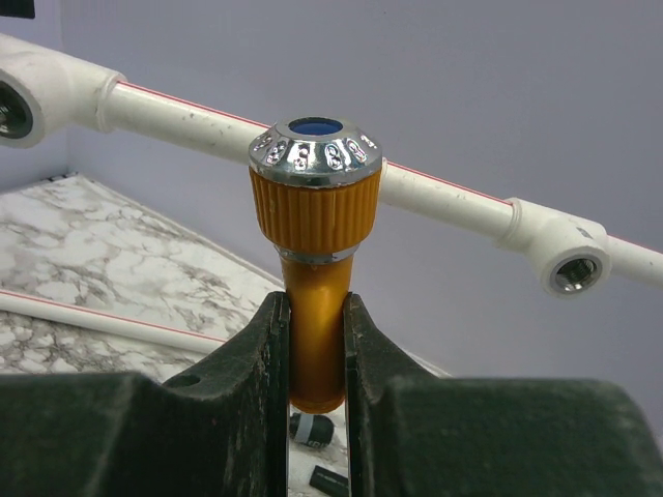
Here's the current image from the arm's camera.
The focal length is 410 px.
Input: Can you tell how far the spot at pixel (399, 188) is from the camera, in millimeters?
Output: 222 millimeters
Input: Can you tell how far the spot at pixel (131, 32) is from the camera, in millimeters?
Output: 676 millimeters
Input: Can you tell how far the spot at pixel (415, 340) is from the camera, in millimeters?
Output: 701 millimeters
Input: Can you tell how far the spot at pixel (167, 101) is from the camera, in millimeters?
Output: 209 millimeters
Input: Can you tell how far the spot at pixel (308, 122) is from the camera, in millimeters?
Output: 116 millimeters
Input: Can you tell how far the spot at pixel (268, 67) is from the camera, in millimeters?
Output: 606 millimeters
